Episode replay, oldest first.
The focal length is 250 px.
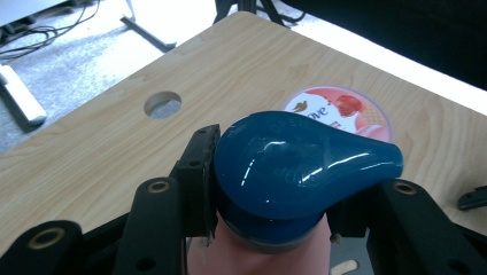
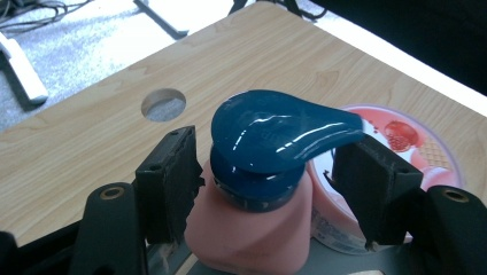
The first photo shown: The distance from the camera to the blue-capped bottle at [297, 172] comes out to 3 inches.
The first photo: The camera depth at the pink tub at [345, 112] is 9 inches.
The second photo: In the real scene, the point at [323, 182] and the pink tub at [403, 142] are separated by 3 inches, point to point.
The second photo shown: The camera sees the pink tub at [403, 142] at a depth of 7 inches.
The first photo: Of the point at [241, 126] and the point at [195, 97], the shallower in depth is the point at [241, 126].
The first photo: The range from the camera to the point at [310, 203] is 3 inches.
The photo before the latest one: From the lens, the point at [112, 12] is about 64 inches away.
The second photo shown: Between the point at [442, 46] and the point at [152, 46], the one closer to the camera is the point at [442, 46].
